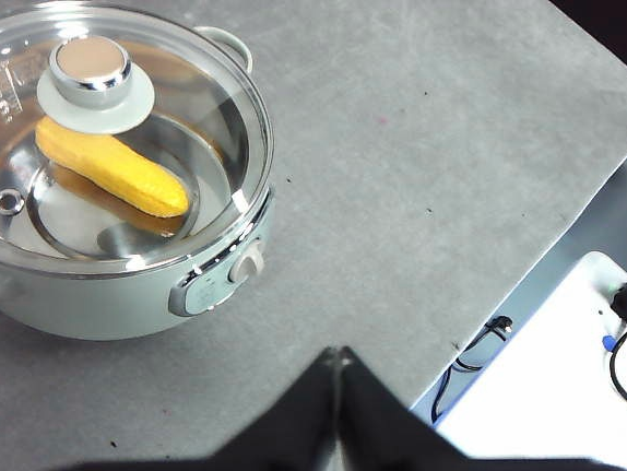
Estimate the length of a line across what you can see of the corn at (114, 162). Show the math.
Physical size ≈ 4.1 cm
Opposite edges: (100, 188), (124, 145)
Size in pixels = √((124 − 100)² + (188 − 145)²) = 49 px
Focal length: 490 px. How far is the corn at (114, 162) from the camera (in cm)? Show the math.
Distance = focal length × physical size ÷ size in pixels = 490 × 4.1 ÷ 49 = 41.0 cm
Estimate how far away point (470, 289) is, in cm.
53.8
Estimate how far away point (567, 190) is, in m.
0.65
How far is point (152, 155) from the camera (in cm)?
46.1
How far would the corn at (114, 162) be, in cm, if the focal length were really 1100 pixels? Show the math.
Distance = focal length × physical size ÷ size in pixels = 1100 × 4.1 ÷ 49 = 92.0 cm
